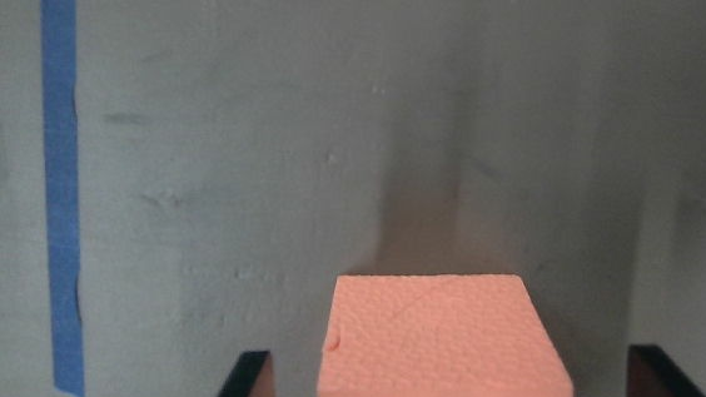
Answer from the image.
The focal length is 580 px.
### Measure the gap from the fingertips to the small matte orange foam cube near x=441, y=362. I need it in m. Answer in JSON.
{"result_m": 0.021}

